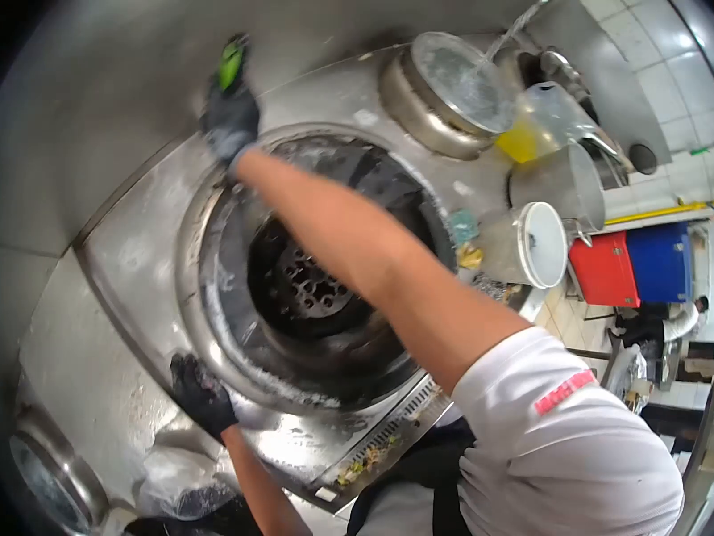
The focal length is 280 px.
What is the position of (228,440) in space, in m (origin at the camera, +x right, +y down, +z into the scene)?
(-0.243, 0.312, 0.390)

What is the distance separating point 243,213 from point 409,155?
434mm

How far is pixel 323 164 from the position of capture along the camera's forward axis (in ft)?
1.41

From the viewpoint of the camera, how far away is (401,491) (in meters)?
0.24

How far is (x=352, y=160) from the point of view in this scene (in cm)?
44.2

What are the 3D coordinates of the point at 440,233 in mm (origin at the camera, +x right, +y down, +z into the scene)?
(146, -62, 467)

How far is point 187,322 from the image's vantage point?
0.36 metres

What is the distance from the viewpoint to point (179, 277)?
34.9 cm

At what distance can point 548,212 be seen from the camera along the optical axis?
65.9cm

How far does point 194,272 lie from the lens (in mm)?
343

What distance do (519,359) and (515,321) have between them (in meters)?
0.04

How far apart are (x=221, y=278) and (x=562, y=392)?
0.40m

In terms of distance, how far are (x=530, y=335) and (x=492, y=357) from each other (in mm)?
31

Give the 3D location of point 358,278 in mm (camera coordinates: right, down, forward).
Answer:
(1, 9, 236)

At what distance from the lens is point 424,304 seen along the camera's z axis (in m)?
0.19

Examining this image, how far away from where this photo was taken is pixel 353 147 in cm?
42.2

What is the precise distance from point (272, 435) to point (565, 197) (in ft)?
3.87
